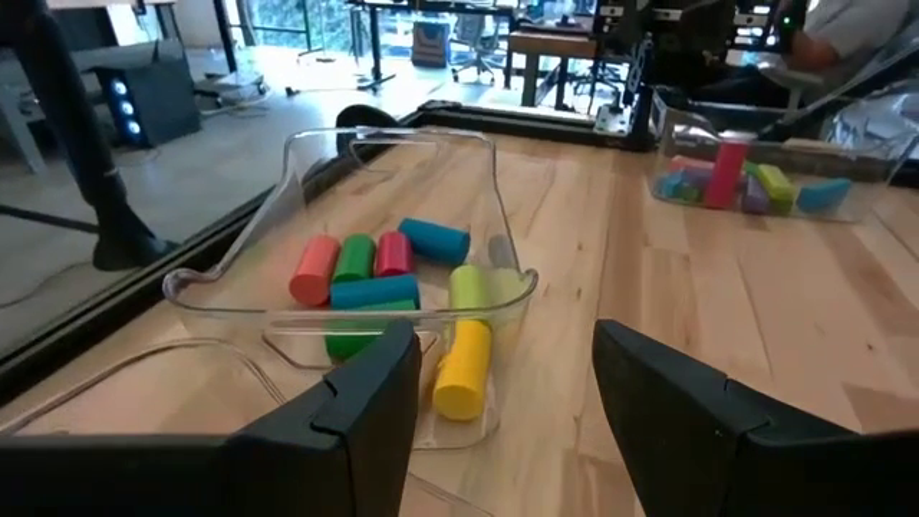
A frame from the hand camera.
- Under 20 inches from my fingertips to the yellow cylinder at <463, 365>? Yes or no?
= yes
